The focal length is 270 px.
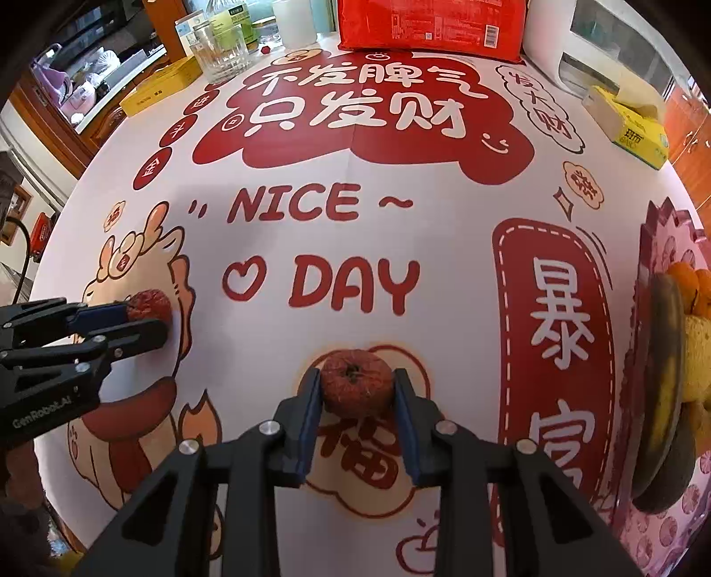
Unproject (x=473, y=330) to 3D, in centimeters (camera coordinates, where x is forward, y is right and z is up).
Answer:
(13.3, 6.2, -1.3)

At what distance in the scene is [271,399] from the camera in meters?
0.130

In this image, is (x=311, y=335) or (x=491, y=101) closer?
(x=311, y=335)

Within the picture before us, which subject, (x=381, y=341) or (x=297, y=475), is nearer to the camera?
(x=297, y=475)

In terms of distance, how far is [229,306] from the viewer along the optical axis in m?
0.148

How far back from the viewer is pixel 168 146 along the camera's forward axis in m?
0.219

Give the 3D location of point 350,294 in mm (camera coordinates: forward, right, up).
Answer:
(144, -3, 6)

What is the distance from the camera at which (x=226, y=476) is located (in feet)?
0.201

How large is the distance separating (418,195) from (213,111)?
0.275 m

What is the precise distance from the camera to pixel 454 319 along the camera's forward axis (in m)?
0.136

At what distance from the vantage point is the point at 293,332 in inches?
5.51

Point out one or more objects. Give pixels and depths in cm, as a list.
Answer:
- table (445, 212): 15.6 cm

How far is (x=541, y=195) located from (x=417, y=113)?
0.417 feet

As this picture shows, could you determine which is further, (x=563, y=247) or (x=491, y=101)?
(x=491, y=101)

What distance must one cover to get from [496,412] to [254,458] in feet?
0.380

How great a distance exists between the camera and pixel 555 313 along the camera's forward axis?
0.131 metres

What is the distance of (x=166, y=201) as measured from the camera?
0.606ft

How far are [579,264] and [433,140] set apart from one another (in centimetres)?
14.4
